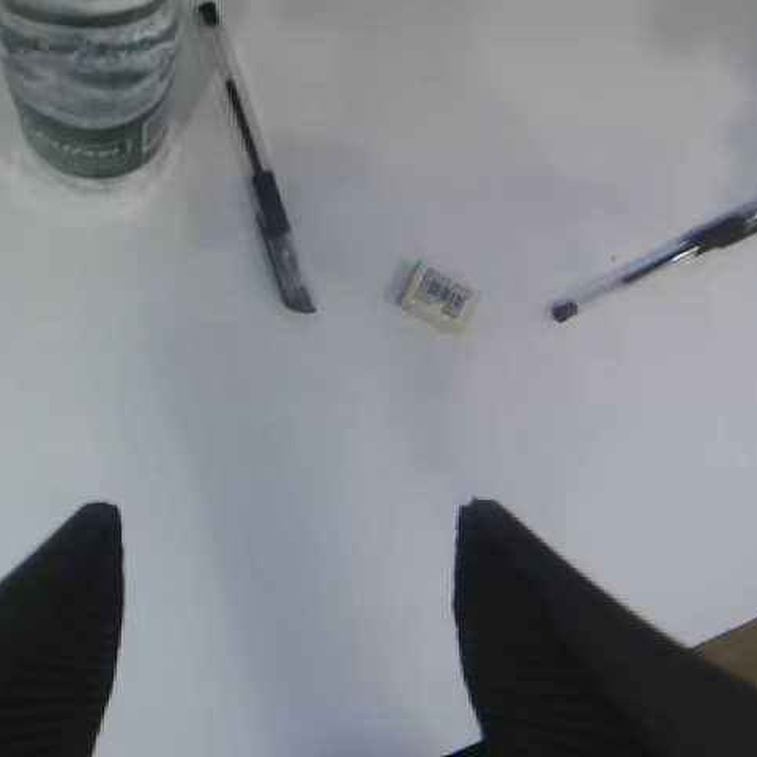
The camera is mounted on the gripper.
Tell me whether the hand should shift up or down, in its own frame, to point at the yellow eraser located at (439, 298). down
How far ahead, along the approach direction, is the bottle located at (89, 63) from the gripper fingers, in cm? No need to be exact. 14 centimeters
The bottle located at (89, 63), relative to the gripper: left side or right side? left
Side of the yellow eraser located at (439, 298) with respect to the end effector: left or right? right
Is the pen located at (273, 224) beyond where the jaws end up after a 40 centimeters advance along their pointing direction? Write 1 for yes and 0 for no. 0
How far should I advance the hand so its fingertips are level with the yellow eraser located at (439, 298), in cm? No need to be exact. 24 centimeters
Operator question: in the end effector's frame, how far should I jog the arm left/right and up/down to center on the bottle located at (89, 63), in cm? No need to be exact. 6 centimeters left; 7 centimeters up
